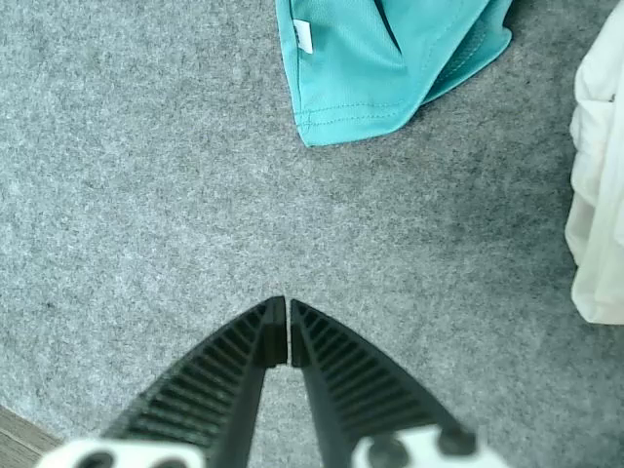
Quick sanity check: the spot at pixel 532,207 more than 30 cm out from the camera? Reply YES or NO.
NO
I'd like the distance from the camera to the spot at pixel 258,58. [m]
about 0.243 m
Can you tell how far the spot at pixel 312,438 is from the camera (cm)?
about 23.7 cm
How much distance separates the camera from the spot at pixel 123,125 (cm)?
about 26.4 cm
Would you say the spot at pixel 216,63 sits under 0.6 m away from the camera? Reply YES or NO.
YES
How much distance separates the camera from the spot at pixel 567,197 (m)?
about 0.205 m
